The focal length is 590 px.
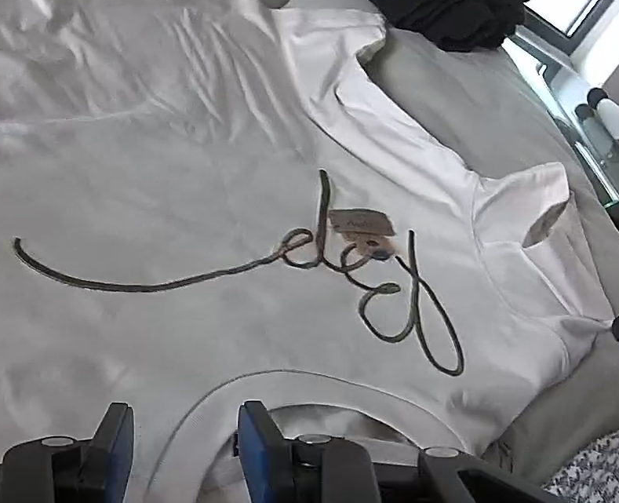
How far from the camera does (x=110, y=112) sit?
0.38 m

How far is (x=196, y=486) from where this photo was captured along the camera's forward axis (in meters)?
0.21

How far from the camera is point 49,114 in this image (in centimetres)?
35.0

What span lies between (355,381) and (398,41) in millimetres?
420

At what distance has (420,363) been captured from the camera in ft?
1.06

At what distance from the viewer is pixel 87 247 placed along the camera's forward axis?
280mm

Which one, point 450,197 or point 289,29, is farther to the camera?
point 289,29

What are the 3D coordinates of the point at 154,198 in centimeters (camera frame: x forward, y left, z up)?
(33.3, 8.9, 3.1)

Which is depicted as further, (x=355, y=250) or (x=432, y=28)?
(x=432, y=28)

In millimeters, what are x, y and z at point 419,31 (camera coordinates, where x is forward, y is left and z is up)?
(619, -130, 241)

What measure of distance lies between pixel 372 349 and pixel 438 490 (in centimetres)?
23.2

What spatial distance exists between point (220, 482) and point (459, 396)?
0.16m

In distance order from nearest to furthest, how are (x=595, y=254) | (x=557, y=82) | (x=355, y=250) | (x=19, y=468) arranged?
(x=19, y=468) → (x=355, y=250) → (x=595, y=254) → (x=557, y=82)

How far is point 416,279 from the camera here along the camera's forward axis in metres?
0.38

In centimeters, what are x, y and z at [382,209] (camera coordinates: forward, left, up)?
(43.1, -5.4, 3.1)

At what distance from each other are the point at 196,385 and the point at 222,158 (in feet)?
0.63

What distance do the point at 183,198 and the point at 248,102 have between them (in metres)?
0.17

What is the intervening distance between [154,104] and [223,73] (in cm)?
10.1

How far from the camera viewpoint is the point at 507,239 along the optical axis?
1.376ft

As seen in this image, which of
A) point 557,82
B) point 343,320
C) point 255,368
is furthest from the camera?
point 557,82

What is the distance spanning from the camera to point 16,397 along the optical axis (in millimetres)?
200

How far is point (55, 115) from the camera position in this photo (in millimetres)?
353

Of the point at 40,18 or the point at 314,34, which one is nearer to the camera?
the point at 40,18
